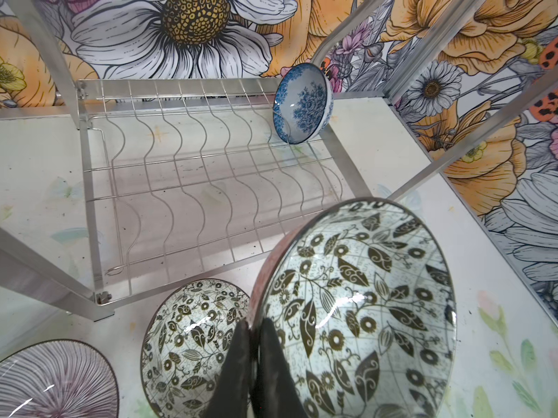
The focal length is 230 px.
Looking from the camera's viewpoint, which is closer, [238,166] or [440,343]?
[440,343]

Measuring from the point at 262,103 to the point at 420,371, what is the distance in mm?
417

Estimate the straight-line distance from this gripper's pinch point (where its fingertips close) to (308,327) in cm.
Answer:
6.8

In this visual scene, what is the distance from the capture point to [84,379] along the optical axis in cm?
20.5

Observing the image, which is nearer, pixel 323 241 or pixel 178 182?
pixel 323 241

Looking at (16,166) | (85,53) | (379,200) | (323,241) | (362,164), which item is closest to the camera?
(379,200)

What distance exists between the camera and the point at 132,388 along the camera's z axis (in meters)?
0.23

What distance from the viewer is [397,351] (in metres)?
0.15

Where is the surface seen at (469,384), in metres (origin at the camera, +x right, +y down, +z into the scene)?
(0.266, 0.231, 0.371)

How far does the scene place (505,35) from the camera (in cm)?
51.5

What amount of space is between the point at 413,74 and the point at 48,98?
0.81 metres

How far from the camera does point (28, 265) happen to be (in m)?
0.11

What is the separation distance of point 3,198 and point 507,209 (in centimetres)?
90.0

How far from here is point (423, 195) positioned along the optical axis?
1.733 feet

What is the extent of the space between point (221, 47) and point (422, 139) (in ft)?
1.91

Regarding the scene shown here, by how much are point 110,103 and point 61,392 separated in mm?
336

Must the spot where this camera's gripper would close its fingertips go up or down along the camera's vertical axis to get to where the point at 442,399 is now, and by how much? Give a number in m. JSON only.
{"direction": "down", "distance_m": 0.041}

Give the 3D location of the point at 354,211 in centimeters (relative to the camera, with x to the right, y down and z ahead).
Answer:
(3.7, 0.1, 12.2)

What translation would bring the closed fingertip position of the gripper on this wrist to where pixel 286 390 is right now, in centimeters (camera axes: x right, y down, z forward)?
(1.2, -0.4, -3.2)

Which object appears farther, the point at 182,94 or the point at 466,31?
the point at 466,31

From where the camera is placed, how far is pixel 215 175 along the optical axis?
0.37 m

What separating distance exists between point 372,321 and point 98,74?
18.58 inches

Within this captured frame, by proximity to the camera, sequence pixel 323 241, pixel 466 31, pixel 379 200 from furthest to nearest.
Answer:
pixel 466 31, pixel 323 241, pixel 379 200

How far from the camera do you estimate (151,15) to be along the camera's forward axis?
30.8 cm

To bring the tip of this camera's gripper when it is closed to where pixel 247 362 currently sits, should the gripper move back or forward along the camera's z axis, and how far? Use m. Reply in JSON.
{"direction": "back", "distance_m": 0.027}

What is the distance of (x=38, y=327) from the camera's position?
0.22m

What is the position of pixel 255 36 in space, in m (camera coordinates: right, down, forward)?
(-0.044, -0.285, 0.402)
